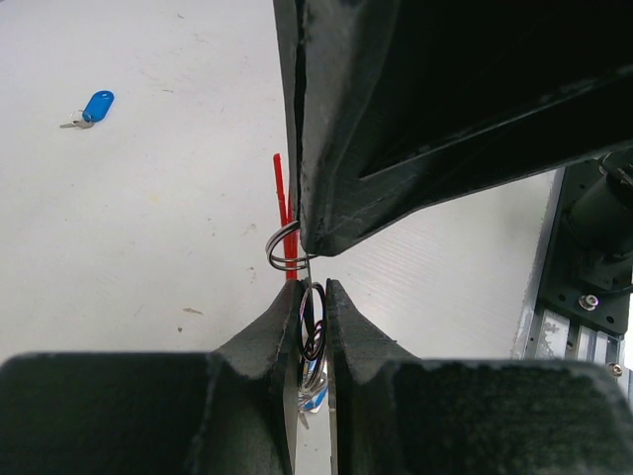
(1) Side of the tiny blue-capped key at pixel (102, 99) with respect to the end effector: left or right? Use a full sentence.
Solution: With the gripper as reference, the tiny blue-capped key at pixel (102, 99) sits to the left.
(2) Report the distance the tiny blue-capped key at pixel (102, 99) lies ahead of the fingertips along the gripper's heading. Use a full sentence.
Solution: Ignoring sideways offset, the tiny blue-capped key at pixel (102, 99) is ahead of the fingertips along the approach axis by 292 millimetres.
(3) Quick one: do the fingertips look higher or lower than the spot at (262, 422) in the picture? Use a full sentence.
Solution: The fingertips are higher in the picture.
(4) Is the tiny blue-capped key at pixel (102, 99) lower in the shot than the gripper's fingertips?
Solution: No.
